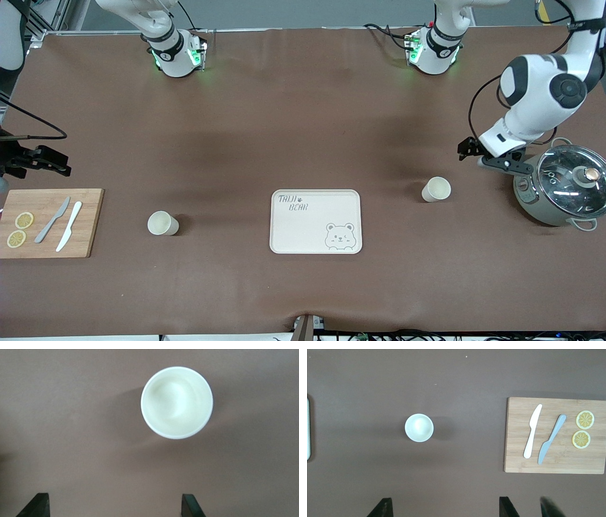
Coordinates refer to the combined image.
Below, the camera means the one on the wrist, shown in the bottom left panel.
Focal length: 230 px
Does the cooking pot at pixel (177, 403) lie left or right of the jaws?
Right.
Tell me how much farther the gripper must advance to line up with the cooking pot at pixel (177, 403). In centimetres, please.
16.3 cm.
